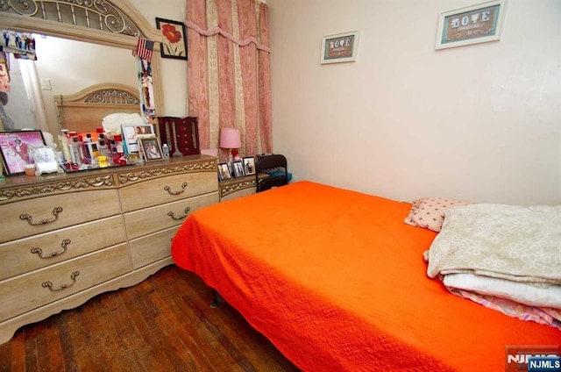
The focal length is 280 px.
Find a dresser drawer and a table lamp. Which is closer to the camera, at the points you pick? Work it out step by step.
Dresser drawer: at (166, 189), depth ≈ 204.2 cm
Table lamp: at (230, 142), depth ≈ 258.2 cm
Compare the depths: 204.2 < 258.2
Closer to the camera: dresser drawer
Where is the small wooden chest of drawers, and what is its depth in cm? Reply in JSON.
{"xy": [180, 134], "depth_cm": 230.6}
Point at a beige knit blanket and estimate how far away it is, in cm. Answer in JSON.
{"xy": [500, 244], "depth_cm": 119.7}
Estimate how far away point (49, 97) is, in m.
1.84
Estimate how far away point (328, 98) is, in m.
2.48
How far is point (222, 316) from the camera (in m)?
1.79
